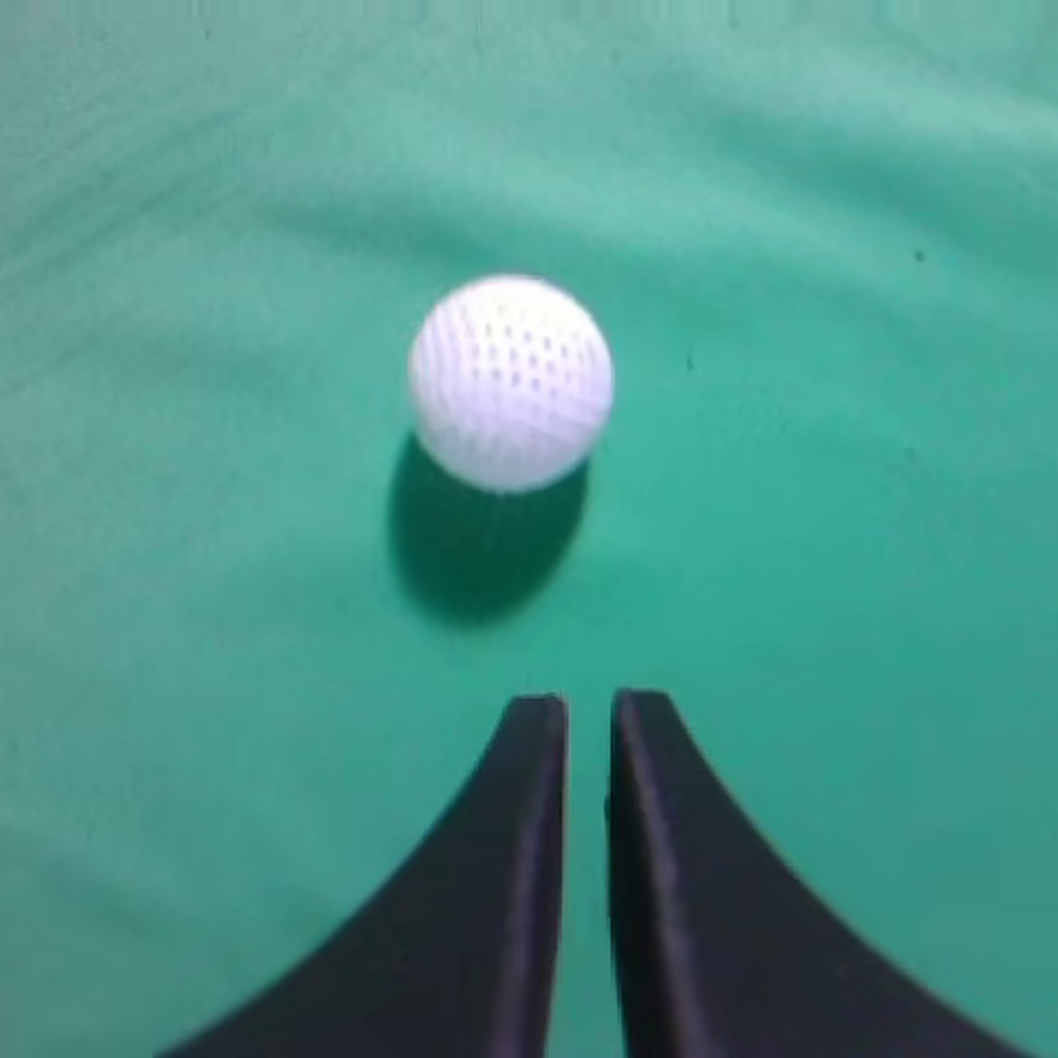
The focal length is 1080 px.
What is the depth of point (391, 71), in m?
0.237
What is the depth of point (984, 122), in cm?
23.4
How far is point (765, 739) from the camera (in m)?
0.225
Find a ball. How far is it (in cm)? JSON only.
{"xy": [508, 382], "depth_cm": 19.2}
